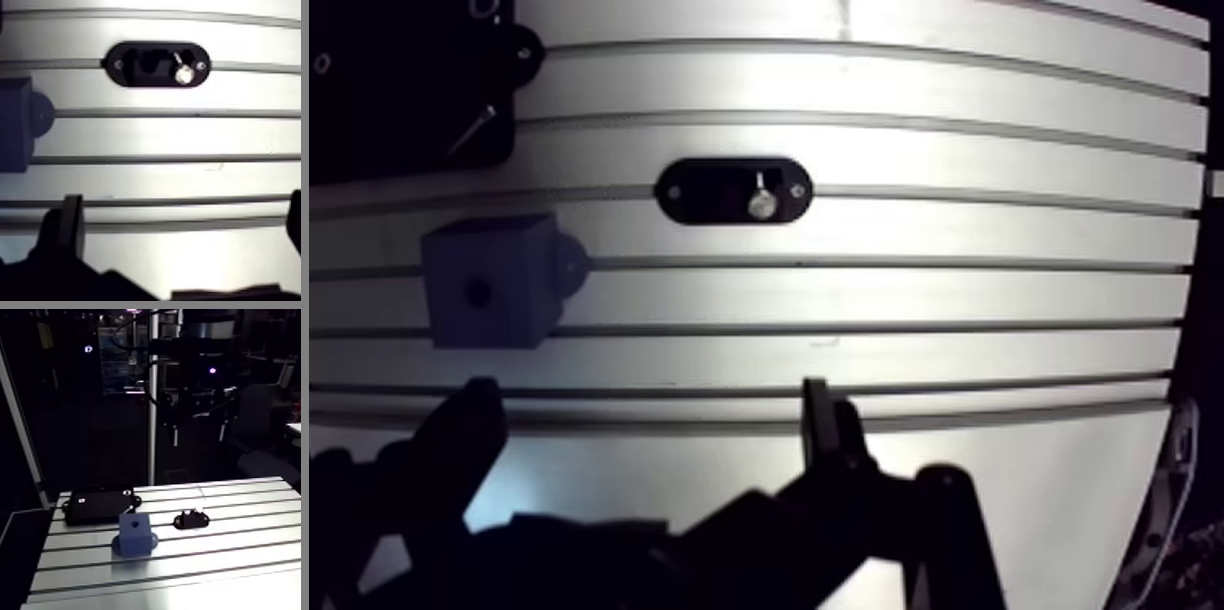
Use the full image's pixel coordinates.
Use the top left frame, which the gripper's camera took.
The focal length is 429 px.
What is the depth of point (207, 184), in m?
0.46
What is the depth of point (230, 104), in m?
0.43
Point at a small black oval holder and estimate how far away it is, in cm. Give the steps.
Location: (133, 61)
Opposite edges: (101, 64), (211, 64)
Apparent size = 211 − 101 = 110 px
Real size ≈ 10.9 cm
Distance = focal length × real size / apparent size = 429 × 10.9 / 110 = 42.5 cm
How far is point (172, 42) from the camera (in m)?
0.41
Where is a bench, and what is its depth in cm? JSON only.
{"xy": [257, 152], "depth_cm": 45.6}
